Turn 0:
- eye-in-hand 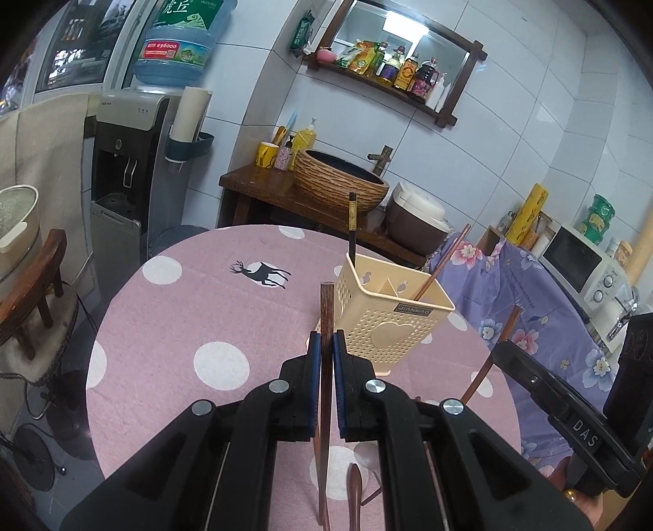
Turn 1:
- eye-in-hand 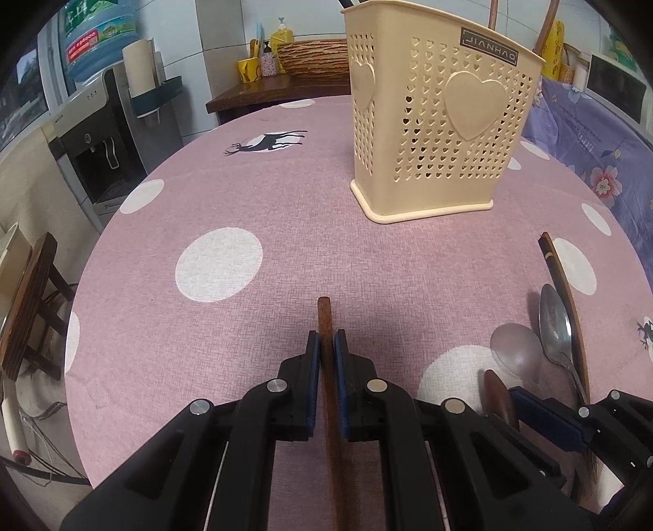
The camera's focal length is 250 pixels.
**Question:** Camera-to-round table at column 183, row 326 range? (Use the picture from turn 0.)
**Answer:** 28.7cm

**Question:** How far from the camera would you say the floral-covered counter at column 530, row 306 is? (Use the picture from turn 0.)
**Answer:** 76.2cm

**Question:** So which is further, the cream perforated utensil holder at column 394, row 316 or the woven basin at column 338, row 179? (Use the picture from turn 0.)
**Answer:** the woven basin

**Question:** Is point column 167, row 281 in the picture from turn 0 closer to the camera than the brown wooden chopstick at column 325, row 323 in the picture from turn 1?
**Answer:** no

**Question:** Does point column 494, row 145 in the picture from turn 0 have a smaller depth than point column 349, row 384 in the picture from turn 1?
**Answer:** no

